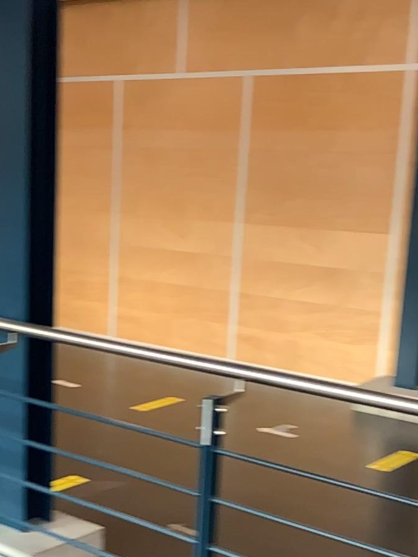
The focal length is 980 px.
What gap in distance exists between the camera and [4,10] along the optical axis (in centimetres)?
343

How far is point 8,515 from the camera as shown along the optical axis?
3.33 meters

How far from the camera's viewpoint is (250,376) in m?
2.67

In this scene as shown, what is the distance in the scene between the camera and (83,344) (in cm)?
301

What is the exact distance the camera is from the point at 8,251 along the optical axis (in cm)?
340

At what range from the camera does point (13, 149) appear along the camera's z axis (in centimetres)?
339

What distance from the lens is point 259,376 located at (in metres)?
2.66
